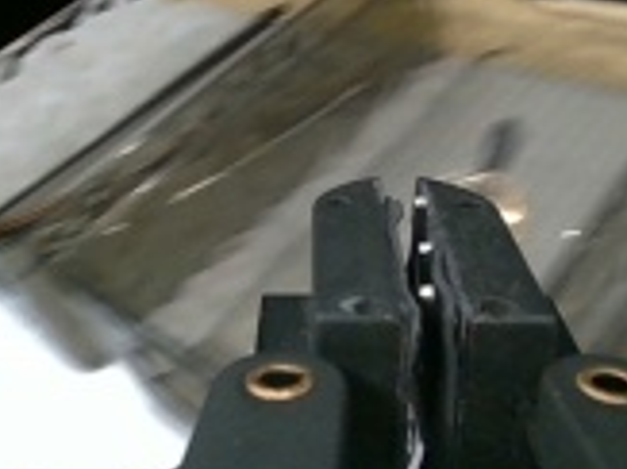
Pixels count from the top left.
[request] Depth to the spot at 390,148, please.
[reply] It's 40.6 centimetres away.
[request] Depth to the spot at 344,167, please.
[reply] It's 39.8 centimetres away.
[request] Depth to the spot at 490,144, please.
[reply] It's 38.5 centimetres away.
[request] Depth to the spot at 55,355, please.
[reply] It's 37.2 centimetres away.
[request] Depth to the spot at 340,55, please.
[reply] It's 38.9 centimetres away.
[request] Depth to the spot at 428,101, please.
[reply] It's 42.2 centimetres away.
